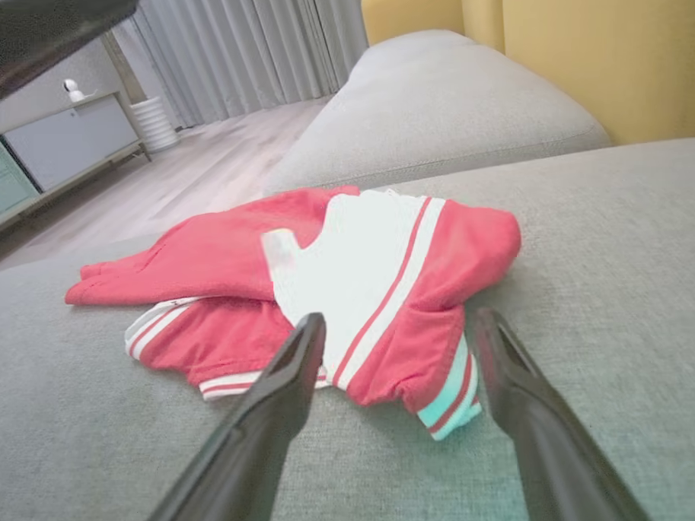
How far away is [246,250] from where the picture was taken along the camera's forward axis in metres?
0.274

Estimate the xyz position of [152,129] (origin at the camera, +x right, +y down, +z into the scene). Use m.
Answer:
(-1.490, -1.002, 3.177)

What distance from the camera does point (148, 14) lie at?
3499mm

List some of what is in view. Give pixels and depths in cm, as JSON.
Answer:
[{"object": "yellow backrest", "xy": [668, 57], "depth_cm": 42.5}]

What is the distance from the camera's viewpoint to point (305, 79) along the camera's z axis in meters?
3.561

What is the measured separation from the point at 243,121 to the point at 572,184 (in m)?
3.550

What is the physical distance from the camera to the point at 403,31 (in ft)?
8.143

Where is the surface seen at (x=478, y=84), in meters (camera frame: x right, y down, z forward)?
(0.256, -0.343, 0.735)

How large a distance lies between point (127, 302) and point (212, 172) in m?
2.093

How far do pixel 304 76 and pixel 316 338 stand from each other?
12.610 feet

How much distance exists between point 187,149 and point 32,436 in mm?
3120

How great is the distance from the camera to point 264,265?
0.843 ft

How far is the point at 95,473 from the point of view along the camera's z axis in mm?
184

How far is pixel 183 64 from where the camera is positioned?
3.677 m

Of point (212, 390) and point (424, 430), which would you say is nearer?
point (424, 430)

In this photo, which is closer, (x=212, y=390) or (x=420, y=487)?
(x=420, y=487)

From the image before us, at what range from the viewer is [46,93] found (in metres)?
2.501

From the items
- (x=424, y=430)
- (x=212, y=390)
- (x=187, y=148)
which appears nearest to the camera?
(x=424, y=430)
